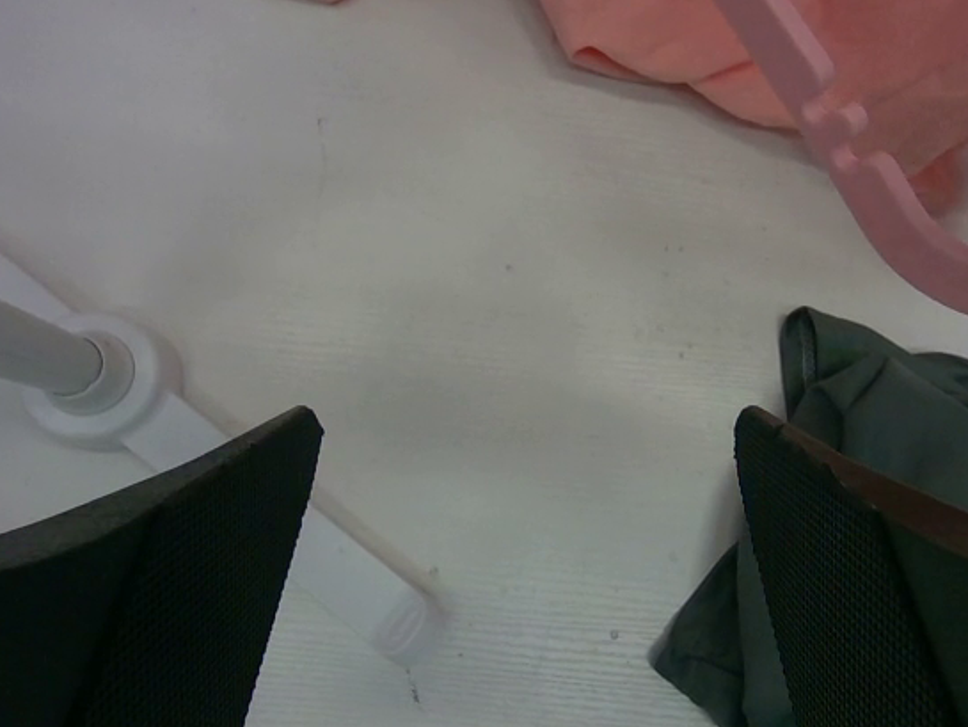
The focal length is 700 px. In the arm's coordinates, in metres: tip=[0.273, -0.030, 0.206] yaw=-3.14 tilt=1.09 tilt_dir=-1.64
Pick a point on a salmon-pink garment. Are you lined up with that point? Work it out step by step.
Salmon-pink garment: at (942, 9)
Going straight down, the gripper lands at: (471, 486)
Offset right in the picture ≈ 0.200 m
Offset up in the picture ≈ 0.210 m
Picture right, in the arm's axes = (cos(yaw), sin(yaw)) = (cos(-3.14), sin(-3.14)) = (-1.000, -0.002)
Picture up, in the arm's axes = (-sin(yaw), cos(yaw)) = (0.002, -1.000)
Move = offset right × picture right + offset up × picture up = 0.200 × (-1.000, -0.002) + 0.210 × (0.002, -1.000) = (-0.200, -0.210) m
New position = tip + move = (0.273, -0.030) + (-0.200, -0.210) = (0.073, -0.240) m
Length of the move = √((-0.200)² + (-0.210)²) = 0.290 m
Lined up (within 0.02 m)? 0.290 ≥ 0.02, so no
